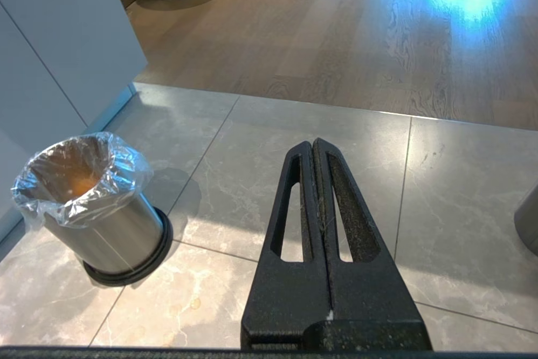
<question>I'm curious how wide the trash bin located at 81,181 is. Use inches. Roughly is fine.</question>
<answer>9 in</answer>
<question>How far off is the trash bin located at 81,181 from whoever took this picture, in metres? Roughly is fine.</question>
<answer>0.77 m</answer>
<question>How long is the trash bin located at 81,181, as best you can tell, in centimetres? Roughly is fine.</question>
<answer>35 cm</answer>
